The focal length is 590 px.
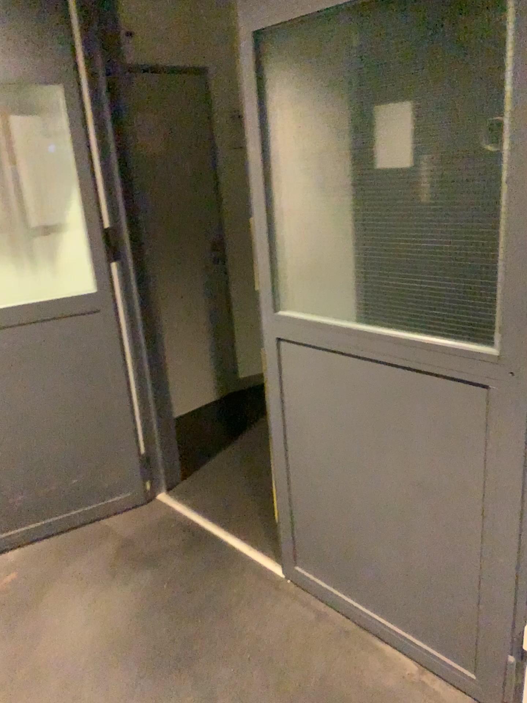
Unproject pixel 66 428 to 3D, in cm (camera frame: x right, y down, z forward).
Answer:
(-84, 36, 251)

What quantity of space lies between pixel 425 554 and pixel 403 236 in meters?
0.89

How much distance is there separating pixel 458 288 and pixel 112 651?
5.25ft

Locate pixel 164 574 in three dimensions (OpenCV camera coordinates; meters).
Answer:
(-0.38, 0.90, 2.30)

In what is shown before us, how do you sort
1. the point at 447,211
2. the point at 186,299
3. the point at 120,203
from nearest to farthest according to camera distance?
the point at 447,211 → the point at 120,203 → the point at 186,299

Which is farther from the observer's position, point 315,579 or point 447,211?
point 315,579

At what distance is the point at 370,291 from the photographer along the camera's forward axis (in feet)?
5.17

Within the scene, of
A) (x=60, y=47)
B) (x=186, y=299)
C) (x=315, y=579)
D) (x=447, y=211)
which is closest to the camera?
(x=447, y=211)

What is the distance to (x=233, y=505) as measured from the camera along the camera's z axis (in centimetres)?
271

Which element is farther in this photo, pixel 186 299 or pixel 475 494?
pixel 186 299

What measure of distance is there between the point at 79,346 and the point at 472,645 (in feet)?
5.87

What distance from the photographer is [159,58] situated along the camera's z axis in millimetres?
3246

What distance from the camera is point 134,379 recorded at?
266cm

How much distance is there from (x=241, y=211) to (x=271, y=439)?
7.16 ft

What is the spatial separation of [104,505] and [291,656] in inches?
46.6

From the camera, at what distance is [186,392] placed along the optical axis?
3.77 meters

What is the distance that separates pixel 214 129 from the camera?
3.62 meters

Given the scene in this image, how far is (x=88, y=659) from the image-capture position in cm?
192

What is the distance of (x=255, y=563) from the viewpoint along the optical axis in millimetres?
2305

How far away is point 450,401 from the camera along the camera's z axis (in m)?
1.46

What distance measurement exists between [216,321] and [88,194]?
5.40 feet

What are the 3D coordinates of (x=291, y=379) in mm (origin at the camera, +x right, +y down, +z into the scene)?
(92, 112, 1873)

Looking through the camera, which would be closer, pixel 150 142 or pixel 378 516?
pixel 378 516
